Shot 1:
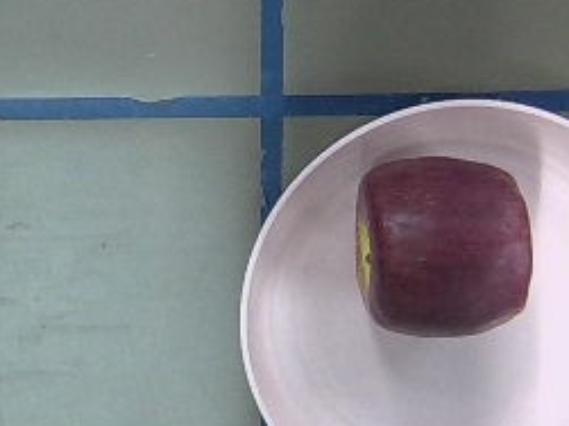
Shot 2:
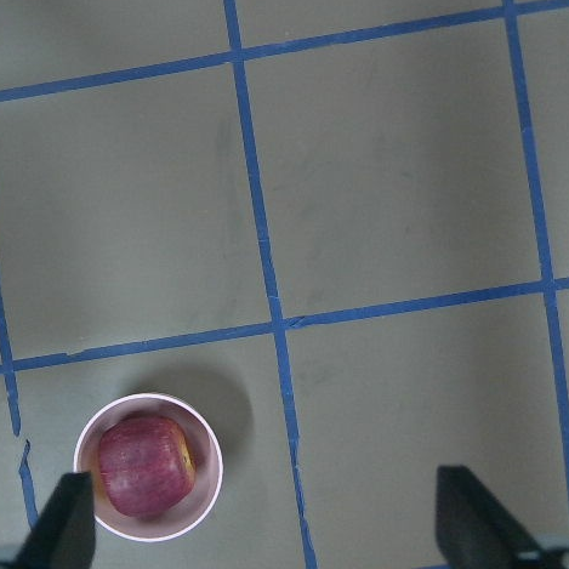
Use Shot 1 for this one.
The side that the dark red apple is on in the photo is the right.
